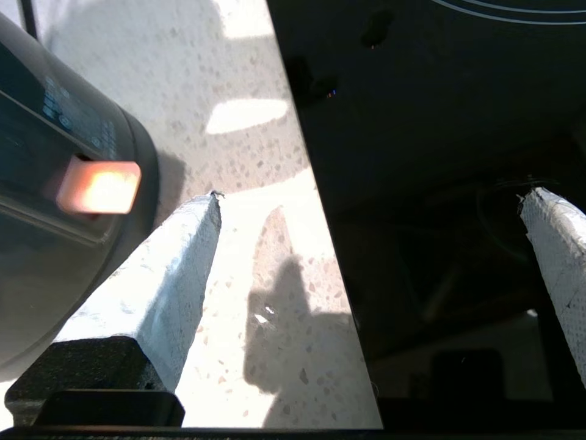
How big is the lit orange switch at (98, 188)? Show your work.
True size ≈ 1.9 cm
Opposite edges: (96, 214), (101, 161)
Size in pixels = √((101 − 96)² + (214 − 161)²) = 53 px
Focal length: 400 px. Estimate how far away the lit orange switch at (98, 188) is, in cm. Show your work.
Depth = focal length × true size / size in pixels = 400 × 1.9 / 53 = 14.3 cm
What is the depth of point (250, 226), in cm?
15.5
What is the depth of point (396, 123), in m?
0.151
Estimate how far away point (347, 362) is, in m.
0.127
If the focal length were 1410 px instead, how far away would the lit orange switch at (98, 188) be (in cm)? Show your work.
Depth = focal length × true size / size in pixels = 1410 × 1.9 / 53 = 50.5 cm
